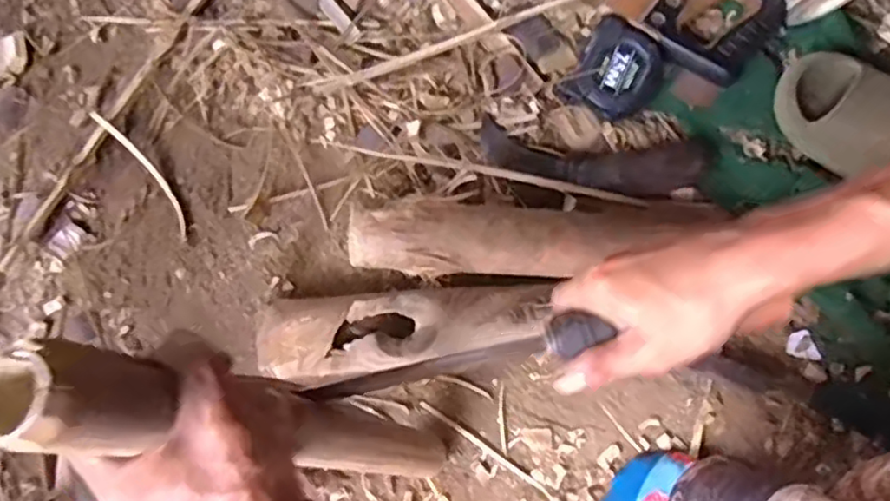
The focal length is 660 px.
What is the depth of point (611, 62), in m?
0.63
